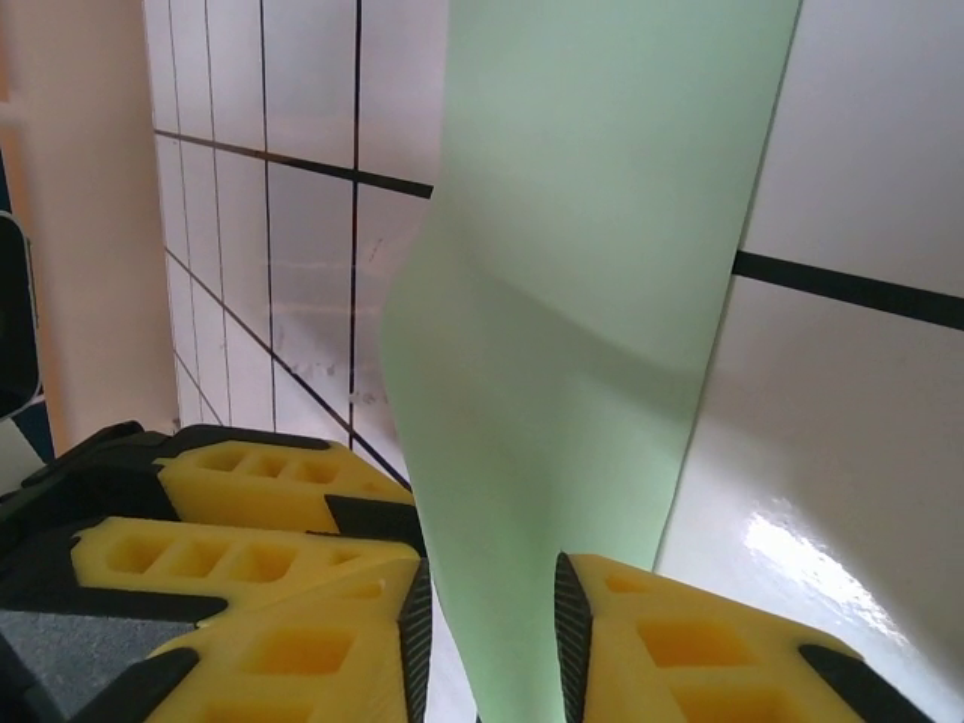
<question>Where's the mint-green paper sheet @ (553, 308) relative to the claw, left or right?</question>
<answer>Right.</answer>
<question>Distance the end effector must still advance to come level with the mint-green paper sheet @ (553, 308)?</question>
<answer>61 mm.</answer>
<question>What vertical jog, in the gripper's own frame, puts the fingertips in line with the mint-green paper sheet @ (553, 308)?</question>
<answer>Up 24 mm.</answer>
